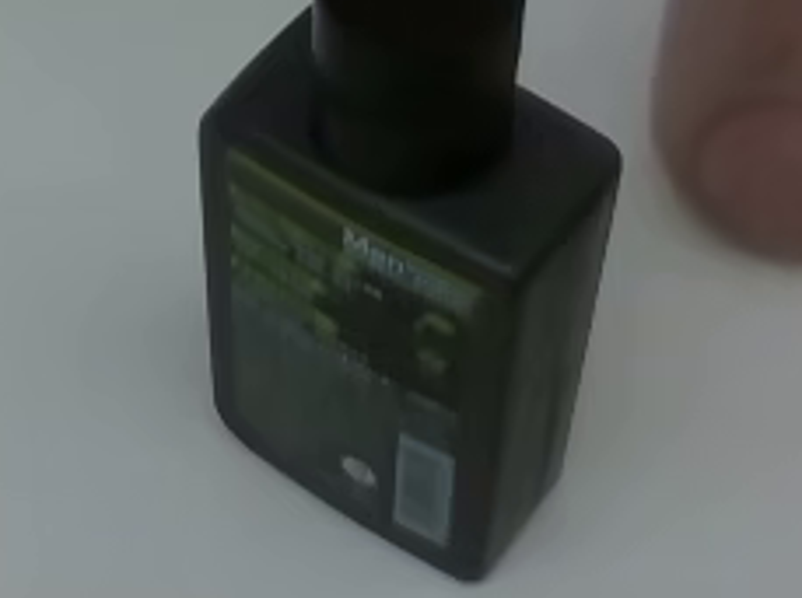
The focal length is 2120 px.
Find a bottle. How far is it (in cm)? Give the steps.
Location: (408, 215)
Endpoints: (205, 179), (600, 258)
Span in the image = sqrt((600 - 205)**2 + (258 - 179)**2) = 403 px
Real span ~ 6.5 cm
Distance = focal length * real span / span in the image = 2120 * 6.5 / 403 = 34.2 cm
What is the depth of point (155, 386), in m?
0.431
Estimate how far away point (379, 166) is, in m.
0.321
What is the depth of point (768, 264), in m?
0.445
